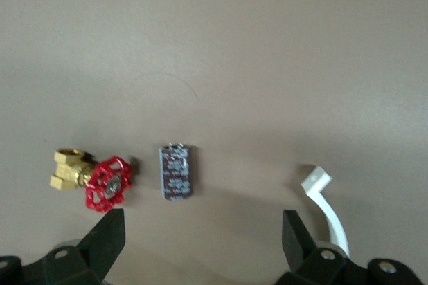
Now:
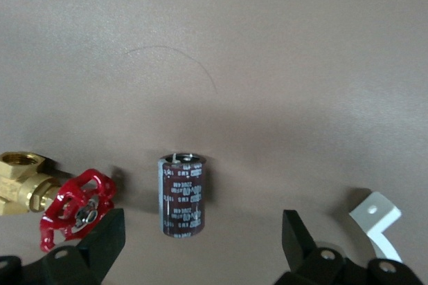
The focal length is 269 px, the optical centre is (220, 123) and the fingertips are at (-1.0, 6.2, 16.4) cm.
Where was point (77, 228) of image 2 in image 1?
[107, 195]
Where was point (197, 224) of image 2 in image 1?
[187, 191]
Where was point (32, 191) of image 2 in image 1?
[78, 172]
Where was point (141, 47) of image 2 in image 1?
[146, 73]
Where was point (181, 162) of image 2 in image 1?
[174, 148]
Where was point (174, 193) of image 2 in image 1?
[169, 168]
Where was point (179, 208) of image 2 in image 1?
[173, 179]
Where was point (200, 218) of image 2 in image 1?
[189, 188]
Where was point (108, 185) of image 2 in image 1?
[126, 168]
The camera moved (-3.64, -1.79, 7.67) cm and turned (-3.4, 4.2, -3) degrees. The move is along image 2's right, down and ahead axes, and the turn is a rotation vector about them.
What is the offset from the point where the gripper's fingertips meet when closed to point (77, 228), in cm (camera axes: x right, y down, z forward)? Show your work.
Match in image 1: (107, 195)
Lens distortion: small
Without the rotation = (107, 195) rotated by (3.4, -4.2, 3) degrees = (81, 174)
Parallax in y = 174 - 228 = -54 px
Pixels from centre = 174 - 123 = 51 px
Depth = (focal length * move down - pixels from centre * move ahead) / parallax = (269 * (-1.79) - 51 * 7.67) / (-54) = (-481.51 - 391.17) / (-54) = -872.68 / (-54) = 16.2 cm
Right of the camera = (x - centre x) * depth / focal length = (77 - 220) * 16.2 / 269 = -8.6 cm
Down from the camera = (y - centre y) * depth / focal length = (228 - 123) * 16.2 / 269 = 6.3 cm
From the fingertips = (right, down, depth) - fingertips = (-8.6, 6.3, 16.2) - (-1.0, 6.2, 16.4) = (-7.6, 0.1, -0.2) cm
Between the fingers? no
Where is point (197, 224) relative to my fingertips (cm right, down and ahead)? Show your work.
Match in image 1: (187, 191)
Lens distortion: small
Without the rotation = (187, 191) rotated by (3.4, -4.2, 3) degrees = (164, 173)
Parallax in y = 173 - 224 = -51 px
Pixels from centre = 173 - 123 = 50 px
Depth = (focal length * move down - pixels from centre * move ahead) / parallax = (269 * (-1.79) - 50 * 7.67) / (-51) = (-481.51 - 383.5) / (-51) = -865.01 / (-51) = 17.0 cm
Right of the camera = (x - centre x) * depth / focal length = (197 - 220) * 17.0 / 269 = -1.5 cm
Down from the camera = (y - centre y) * depth / focal length = (224 - 123) * 17.0 / 269 = 6.4 cm
From the fingertips = (right, down, depth) - fingertips = (-1.5, 6.4, 17.0) - (-1.0, 6.2, 16.4) = (-0.5, 0.2, 0.6) cm
Between the fingers? maybe
